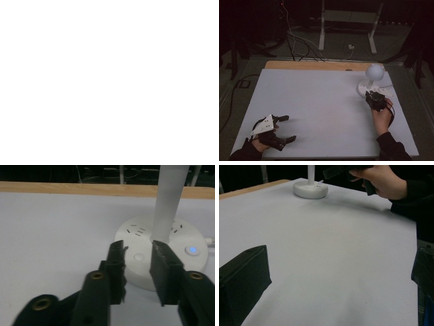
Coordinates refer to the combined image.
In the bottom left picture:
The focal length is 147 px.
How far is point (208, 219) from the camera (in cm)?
26.1
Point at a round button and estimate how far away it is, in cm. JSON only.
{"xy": [138, 256], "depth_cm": 17.0}
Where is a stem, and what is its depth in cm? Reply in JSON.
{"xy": [167, 202], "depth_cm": 13.7}
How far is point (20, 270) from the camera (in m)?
0.195
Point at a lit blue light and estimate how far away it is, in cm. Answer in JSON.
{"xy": [192, 249], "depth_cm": 17.2}
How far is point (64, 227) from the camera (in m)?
0.253
